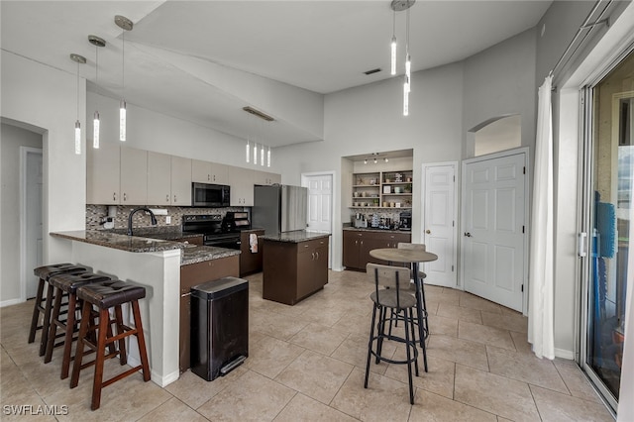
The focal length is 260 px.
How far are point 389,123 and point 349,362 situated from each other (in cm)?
410

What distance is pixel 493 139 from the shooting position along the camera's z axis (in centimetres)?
667

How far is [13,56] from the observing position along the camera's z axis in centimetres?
254

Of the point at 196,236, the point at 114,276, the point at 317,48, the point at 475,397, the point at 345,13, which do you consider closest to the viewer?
the point at 475,397

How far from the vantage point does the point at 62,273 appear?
2.20 m

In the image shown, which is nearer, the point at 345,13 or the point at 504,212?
the point at 345,13

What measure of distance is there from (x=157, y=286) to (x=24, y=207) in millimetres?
3095

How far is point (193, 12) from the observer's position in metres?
2.42

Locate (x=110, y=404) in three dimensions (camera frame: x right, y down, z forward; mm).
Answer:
(-1355, 1271, 1687)

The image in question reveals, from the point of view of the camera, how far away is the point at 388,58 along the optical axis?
3758mm

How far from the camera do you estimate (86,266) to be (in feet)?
8.50

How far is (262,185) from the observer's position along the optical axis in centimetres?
561

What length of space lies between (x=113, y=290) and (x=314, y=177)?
4.40 meters

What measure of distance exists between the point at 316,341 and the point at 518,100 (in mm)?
3723

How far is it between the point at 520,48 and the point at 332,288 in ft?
13.6

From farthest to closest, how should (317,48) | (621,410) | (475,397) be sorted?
(317,48), (475,397), (621,410)

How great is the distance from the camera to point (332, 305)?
345 centimetres

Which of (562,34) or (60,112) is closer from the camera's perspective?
(562,34)

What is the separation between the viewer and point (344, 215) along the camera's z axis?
18.0 feet

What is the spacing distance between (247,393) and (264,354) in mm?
489

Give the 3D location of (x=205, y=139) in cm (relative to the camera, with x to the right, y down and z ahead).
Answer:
(-217, -140, 501)

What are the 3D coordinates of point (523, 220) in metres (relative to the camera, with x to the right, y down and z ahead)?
(2.58, 0.12, 3.22)

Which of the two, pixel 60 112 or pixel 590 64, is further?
pixel 60 112
